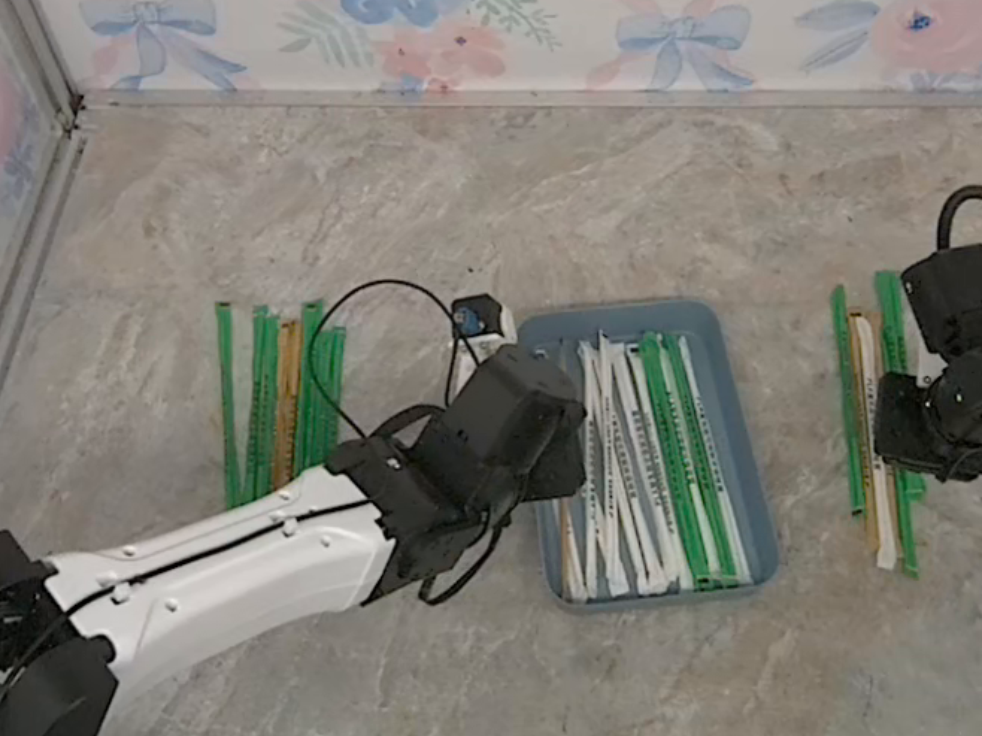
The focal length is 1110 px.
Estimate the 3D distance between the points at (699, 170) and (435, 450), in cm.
59.3
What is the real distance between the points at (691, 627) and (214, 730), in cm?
36.9
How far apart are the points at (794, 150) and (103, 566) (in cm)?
88.0
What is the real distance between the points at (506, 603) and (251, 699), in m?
0.205
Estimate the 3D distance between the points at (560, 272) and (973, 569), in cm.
44.4
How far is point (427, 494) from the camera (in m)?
0.641
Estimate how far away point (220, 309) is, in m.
1.065
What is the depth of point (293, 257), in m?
1.106
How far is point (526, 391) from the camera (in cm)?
64.9
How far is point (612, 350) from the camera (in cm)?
102.6
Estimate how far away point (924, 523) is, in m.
0.937
